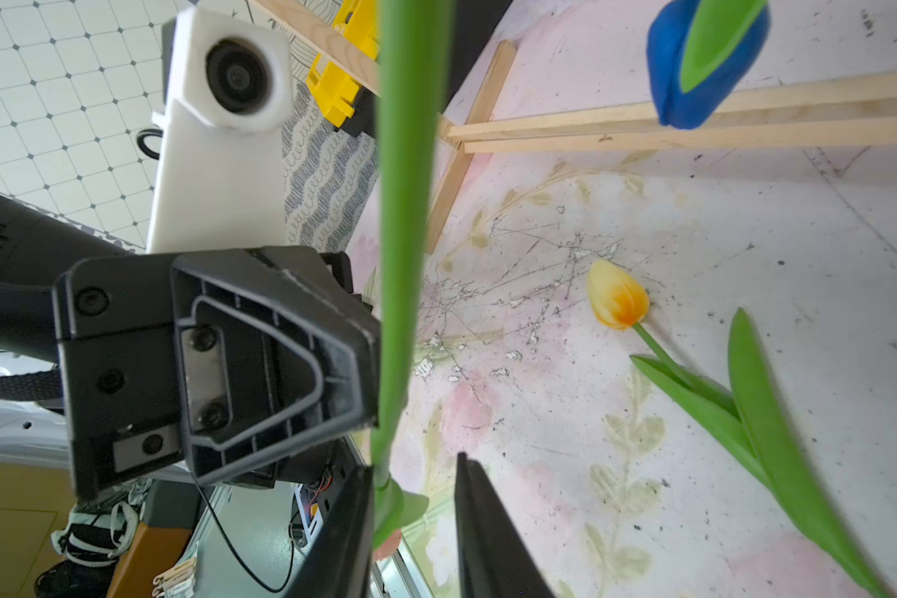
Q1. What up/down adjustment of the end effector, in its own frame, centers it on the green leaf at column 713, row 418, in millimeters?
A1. It's 67 mm down.

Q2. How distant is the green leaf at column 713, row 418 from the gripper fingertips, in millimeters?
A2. It's 190 mm.

